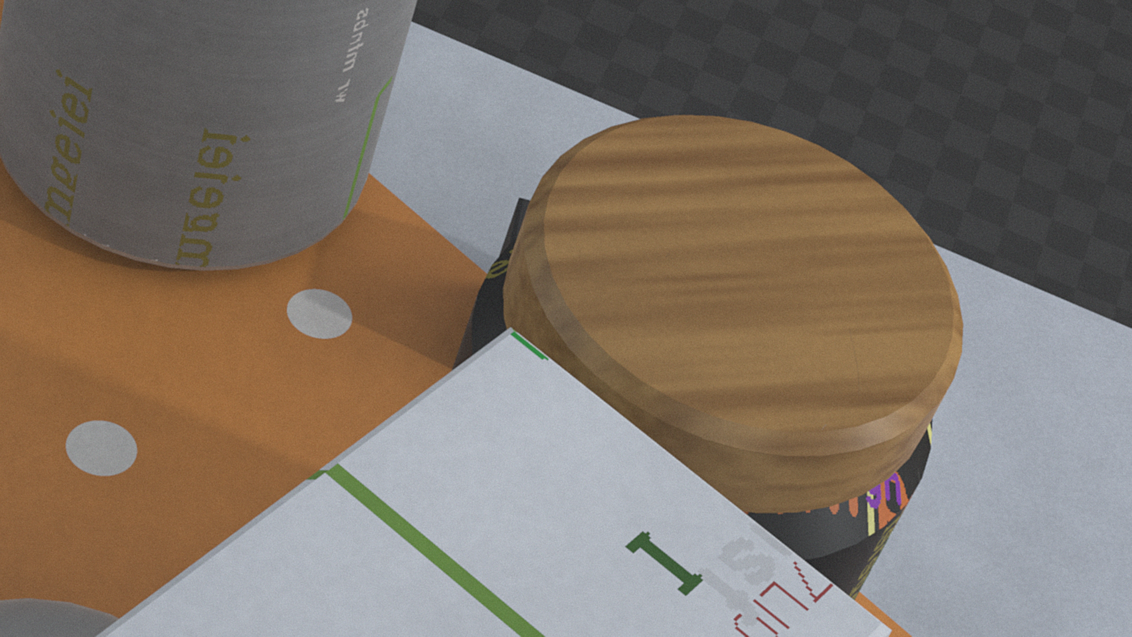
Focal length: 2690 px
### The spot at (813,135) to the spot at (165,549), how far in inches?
44.2

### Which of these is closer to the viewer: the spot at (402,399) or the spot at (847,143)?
spot at (402,399)

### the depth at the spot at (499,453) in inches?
8.1

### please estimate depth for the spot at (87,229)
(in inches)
17.5

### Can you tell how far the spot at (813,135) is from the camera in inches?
59.4

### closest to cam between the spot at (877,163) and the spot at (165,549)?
spot at (165,549)

